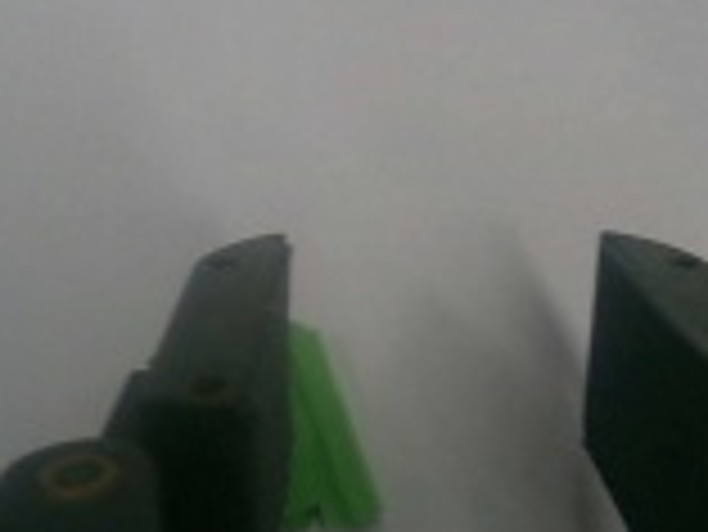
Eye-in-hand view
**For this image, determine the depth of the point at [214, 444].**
7.1 centimetres

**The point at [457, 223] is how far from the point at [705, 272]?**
4.4 centimetres

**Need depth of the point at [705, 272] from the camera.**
8.6 centimetres

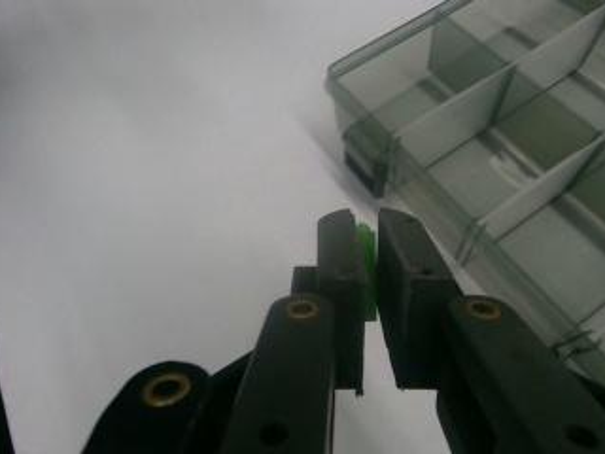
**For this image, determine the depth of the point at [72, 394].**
18.4 centimetres

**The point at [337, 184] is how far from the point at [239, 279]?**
6.7 centimetres

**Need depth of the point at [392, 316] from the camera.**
8.3 centimetres

